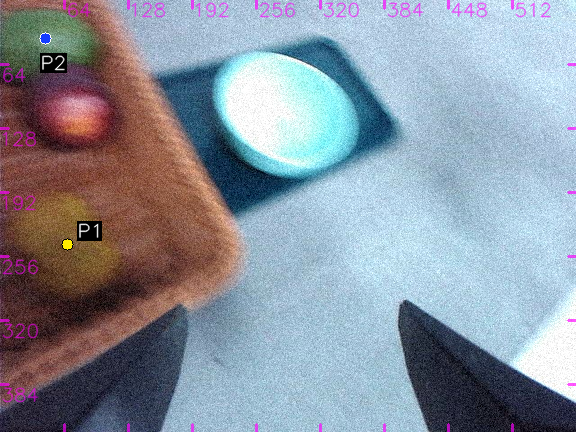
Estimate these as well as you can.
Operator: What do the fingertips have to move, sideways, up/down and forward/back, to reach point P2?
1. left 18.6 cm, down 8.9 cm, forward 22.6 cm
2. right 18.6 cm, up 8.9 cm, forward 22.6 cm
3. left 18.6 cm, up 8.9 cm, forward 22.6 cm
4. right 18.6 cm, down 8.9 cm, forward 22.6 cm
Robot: 3
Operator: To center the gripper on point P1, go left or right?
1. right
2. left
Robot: 2
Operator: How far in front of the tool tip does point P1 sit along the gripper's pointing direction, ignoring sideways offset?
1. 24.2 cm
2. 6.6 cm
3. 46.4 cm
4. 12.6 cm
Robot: 4
